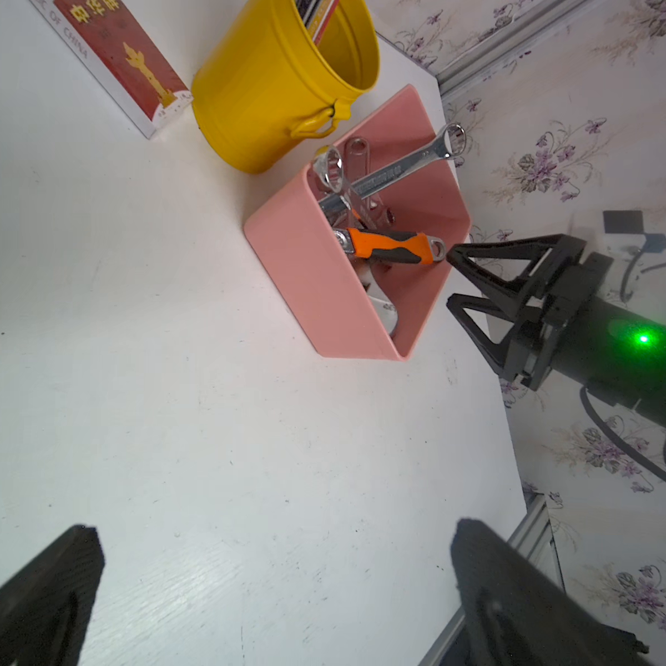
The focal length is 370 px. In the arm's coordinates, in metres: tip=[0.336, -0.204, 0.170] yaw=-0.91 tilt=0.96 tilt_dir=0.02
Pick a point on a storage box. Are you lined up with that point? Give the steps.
Storage box: at (287, 230)
Spot straight below the gripper: (99, 478)
Offset right in the picture ≈ 0.100 m
Offset up in the picture ≈ 0.160 m
Picture right, in the arm's axes = (cos(yaw), sin(yaw)) = (cos(-0.91), sin(-0.91)) = (0.614, -0.790)
Picture up, in the arm's axes = (-sin(yaw), cos(yaw)) = (0.790, 0.614)
Move = offset right · picture right + offset up · picture up = 0.100 · (0.614, -0.790) + 0.160 · (0.790, 0.614) = (0.188, 0.019) m
Goal = tip + move = (0.336, -0.204) + (0.188, 0.019) = (0.524, -0.185) m
Distance to move = √(0.188² + 0.019²) = 0.189 m
Lined up (within 0.02 m)? 0.189 ≥ 0.02, so no
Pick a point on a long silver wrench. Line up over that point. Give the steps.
Long silver wrench: at (387, 174)
Spot straight below the gripper: (99, 478)
Offset right in the picture ≈ 0.225 m
Offset up in the picture ≈ 0.254 m
Picture right, in the arm's axes = (cos(yaw), sin(yaw)) = (cos(-0.91), sin(-0.91)) = (0.614, -0.790)
Picture up, in the arm's axes = (-sin(yaw), cos(yaw)) = (0.790, 0.614)
Move = offset right · picture right + offset up · picture up = 0.225 · (0.614, -0.790) + 0.254 · (0.790, 0.614) = (0.339, -0.022) m
Goal = tip + move = (0.336, -0.204) + (0.339, -0.022) = (0.675, -0.226) m
Distance to move = √(0.339² + (-0.022)²) = 0.340 m
Lined up already (within 0.02 m)? 0.340 ≥ 0.02, so no
